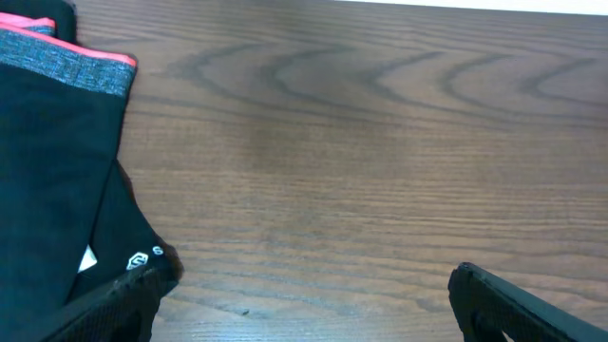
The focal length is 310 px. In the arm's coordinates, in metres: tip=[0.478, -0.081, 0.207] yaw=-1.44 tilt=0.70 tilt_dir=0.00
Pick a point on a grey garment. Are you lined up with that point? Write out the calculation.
Grey garment: at (100, 75)
Going straight down, the gripper lands at: (281, 257)
Gap right in the picture ≈ -0.189 m
Gap up in the picture ≈ 0.177 m
Picture right, in the arm's axes = (cos(yaw), sin(yaw)) = (cos(-1.44), sin(-1.44)) = (0.130, -0.991)
Picture up, in the arm's axes = (-sin(yaw), cos(yaw)) = (0.991, 0.130)
Move = gap right × picture right + gap up × picture up = -0.189 × (0.130, -0.991) + 0.177 × (0.991, 0.130) = (0.151, 0.210) m
New position = tip + move = (0.478, -0.081) + (0.151, 0.210) = (0.629, 0.129) m
Length of the move = √(0.151² + 0.210²) = 0.259 m
Lined up (within 0.02 m)? 0.259 ≥ 0.02, so no
